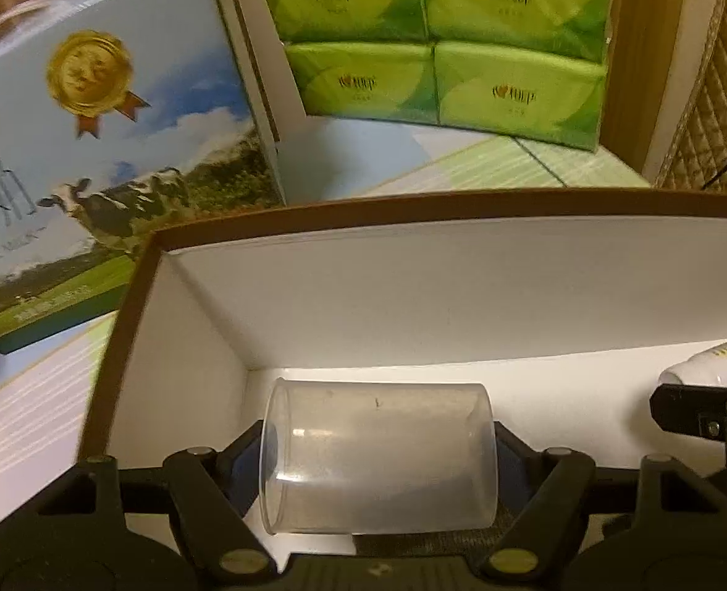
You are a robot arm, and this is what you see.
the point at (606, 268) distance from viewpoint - 17.4 centimetres
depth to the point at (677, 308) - 19.4 centimetres
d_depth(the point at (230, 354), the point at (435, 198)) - 7.4 centimetres
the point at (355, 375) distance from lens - 24.4 centimetres
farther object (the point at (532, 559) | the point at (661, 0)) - the point at (661, 0)
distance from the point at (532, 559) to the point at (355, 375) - 18.9 centimetres
